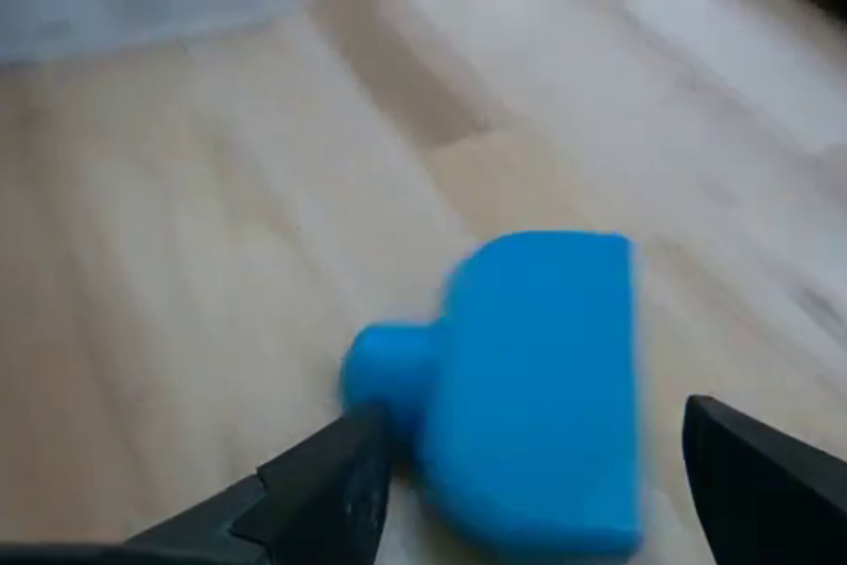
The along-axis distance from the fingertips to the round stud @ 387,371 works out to 0.7 centimeters.
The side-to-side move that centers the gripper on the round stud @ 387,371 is 2.8 centimeters left.
